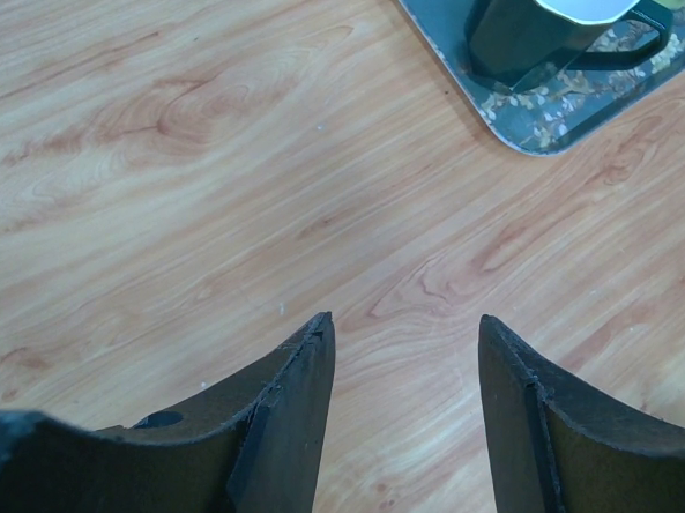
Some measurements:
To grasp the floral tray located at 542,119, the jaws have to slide right.
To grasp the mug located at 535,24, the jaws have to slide right.
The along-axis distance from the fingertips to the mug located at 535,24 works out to 0.19 meters.
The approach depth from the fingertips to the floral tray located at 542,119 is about 0.24 meters.
